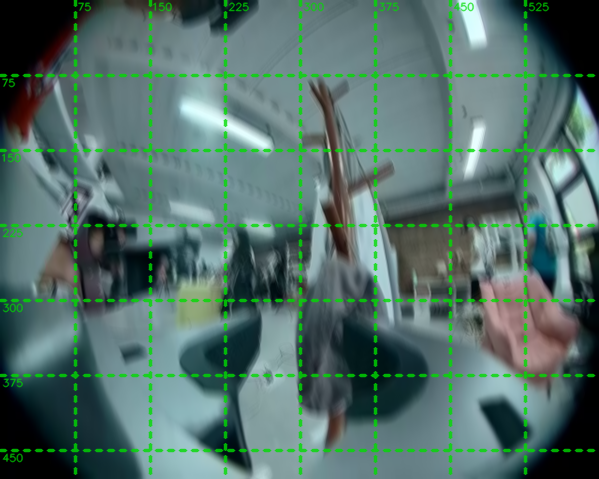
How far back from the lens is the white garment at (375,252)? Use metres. Along the camera's viewing axis, the white garment at (375,252) is 0.28m out.
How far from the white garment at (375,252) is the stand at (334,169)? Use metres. The straight-line distance between the stand at (334,169) and the white garment at (375,252) is 0.19m.
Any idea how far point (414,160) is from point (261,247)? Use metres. Point (261,247) lies at a distance from point (414,160) of about 5.36m.
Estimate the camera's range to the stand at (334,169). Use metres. The stand at (334,169) is at a depth of 0.26m.
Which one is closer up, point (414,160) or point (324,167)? Of point (324,167) and point (414,160), the one nearer the lens is point (324,167).
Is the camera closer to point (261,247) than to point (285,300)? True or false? False
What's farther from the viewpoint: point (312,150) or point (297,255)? Given point (312,150) and point (297,255), the farther one from the lens is point (297,255).
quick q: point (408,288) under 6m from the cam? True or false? True
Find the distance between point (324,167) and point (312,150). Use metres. The direct distance between point (324,167) and point (312,150) works out to 1.88m.
